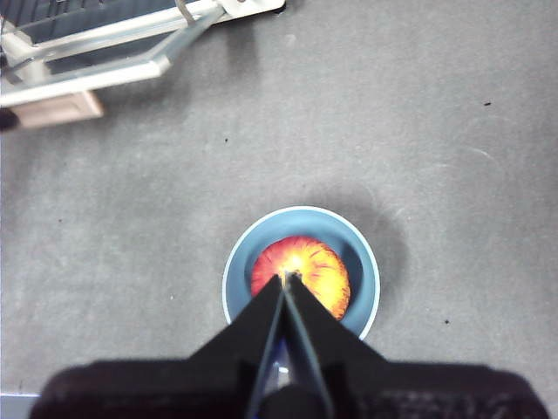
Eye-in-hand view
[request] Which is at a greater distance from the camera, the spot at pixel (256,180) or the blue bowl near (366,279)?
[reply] I'd go with the spot at pixel (256,180).
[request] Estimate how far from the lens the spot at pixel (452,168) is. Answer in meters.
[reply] I'd say 0.332m.
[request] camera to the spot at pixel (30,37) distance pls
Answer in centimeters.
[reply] Roughly 46.8cm from the viewpoint.
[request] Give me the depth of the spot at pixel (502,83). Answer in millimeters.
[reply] 339mm.
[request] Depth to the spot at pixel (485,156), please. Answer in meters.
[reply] Depth: 0.326m.
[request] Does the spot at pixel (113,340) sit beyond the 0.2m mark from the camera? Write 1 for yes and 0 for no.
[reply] 1
